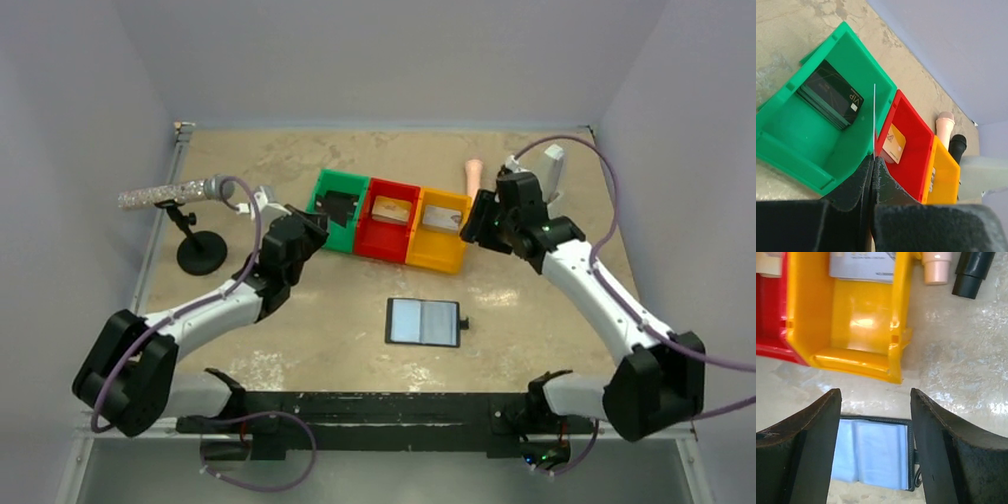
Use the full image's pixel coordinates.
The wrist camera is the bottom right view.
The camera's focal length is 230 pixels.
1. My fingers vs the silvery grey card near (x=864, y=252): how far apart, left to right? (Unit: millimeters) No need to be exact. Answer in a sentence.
The side-to-side move that centers the gripper on the silvery grey card near (x=864, y=252) is 13 mm left.
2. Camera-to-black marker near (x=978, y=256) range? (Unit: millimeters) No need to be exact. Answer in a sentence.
From the viewpoint of this photo, the black marker near (x=978, y=256) is 218 mm away.
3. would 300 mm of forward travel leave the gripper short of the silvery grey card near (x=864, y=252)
Nope
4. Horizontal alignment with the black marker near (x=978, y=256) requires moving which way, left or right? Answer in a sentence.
To center on the black marker near (x=978, y=256), the arm must translate right.
